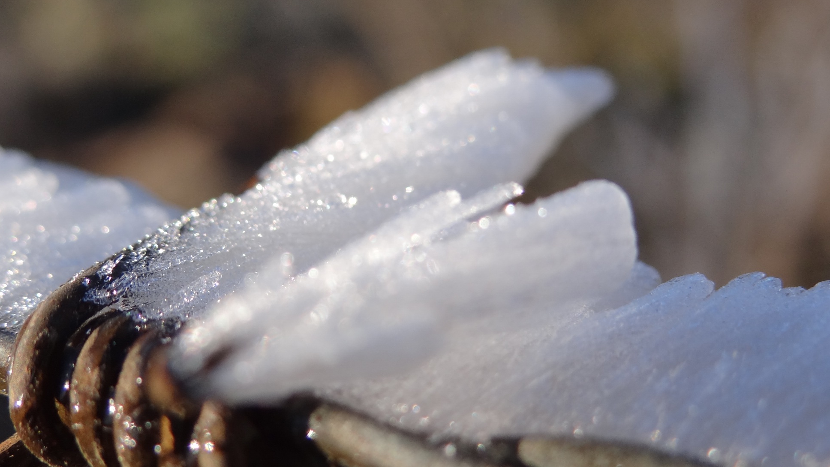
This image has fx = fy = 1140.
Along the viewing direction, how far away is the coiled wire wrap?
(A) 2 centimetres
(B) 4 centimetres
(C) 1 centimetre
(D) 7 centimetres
B
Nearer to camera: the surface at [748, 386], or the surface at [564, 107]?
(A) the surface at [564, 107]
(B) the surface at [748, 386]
B
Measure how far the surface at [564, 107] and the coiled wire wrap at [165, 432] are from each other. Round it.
3 centimetres
